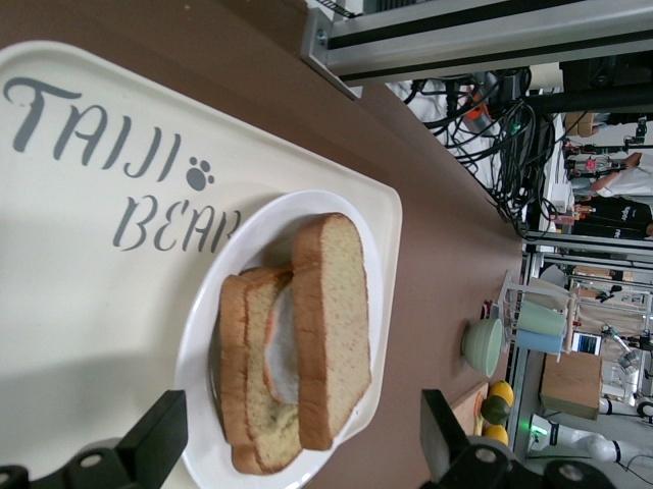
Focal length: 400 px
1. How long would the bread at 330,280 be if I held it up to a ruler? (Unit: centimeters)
14.0cm
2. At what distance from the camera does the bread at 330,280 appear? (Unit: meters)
0.249m
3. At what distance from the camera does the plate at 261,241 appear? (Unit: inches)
10.4in
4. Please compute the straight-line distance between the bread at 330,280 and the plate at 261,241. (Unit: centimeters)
5.4cm
